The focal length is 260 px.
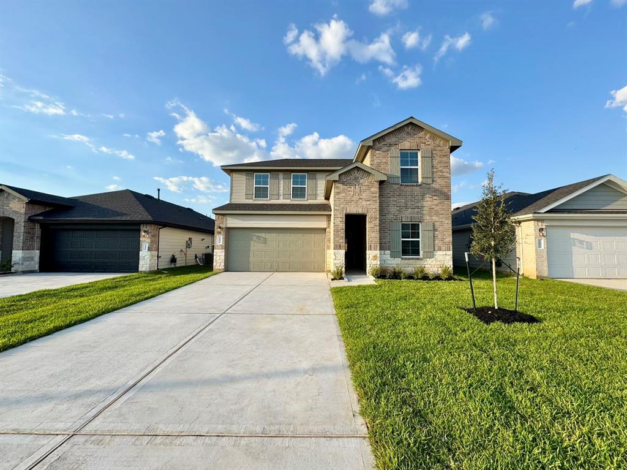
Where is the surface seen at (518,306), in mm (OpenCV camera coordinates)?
(4877, 1706, 6125)

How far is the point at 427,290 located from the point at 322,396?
6.50 meters

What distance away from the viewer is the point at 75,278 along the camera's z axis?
37.2ft

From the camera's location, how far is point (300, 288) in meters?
8.92

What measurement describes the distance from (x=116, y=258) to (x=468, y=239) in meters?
19.8

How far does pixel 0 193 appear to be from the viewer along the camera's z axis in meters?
13.5

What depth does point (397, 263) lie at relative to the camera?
37.1 ft

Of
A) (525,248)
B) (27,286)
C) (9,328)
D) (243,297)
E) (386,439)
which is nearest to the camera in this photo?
(386,439)

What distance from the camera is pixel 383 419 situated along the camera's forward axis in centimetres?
237

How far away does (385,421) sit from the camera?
2328 millimetres

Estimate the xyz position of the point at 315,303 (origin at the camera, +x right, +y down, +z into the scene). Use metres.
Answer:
(0.04, 1.84, 6.95)

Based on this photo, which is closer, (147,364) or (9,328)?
(147,364)

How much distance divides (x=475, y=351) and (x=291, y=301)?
4.43m

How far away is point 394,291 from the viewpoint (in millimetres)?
8102

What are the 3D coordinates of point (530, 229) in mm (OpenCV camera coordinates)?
(9685, -246, 11477)

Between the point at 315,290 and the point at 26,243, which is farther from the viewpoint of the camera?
the point at 26,243

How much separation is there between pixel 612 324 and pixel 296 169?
12.9 m

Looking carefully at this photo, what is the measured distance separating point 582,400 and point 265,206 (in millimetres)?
13075

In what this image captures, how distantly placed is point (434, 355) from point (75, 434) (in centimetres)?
402

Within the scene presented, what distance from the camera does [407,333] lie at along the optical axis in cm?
441

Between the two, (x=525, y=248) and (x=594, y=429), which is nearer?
(x=594, y=429)

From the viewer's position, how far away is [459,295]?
738cm

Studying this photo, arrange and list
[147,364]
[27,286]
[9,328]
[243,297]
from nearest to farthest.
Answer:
1. [147,364]
2. [9,328]
3. [243,297]
4. [27,286]
